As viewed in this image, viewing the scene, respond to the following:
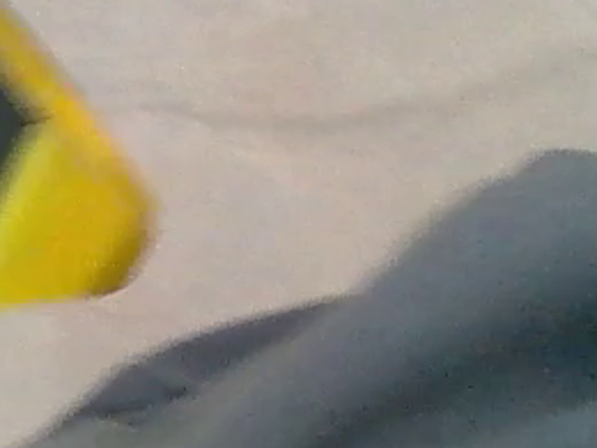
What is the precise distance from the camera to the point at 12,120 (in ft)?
0.43

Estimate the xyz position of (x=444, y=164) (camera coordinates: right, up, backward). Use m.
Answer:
(0.056, 0.023, -0.372)

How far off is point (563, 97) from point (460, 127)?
0.04 metres

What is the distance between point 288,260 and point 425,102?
87 mm

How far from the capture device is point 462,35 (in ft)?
1.32

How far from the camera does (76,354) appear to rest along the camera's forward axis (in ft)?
1.28

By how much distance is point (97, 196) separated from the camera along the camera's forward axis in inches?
5.60

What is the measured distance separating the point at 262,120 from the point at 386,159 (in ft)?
0.22

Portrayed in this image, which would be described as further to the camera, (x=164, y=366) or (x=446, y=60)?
(x=446, y=60)

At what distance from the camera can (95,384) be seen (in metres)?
0.38

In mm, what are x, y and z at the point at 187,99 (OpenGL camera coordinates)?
(-55, 61, -446)

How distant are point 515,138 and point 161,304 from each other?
157mm

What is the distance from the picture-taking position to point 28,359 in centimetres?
39.8

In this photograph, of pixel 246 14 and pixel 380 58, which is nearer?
pixel 380 58

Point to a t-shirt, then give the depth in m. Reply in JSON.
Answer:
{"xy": [561, 380], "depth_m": 0.282}

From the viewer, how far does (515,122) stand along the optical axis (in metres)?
0.37

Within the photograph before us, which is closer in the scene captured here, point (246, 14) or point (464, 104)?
point (464, 104)

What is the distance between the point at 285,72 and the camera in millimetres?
430
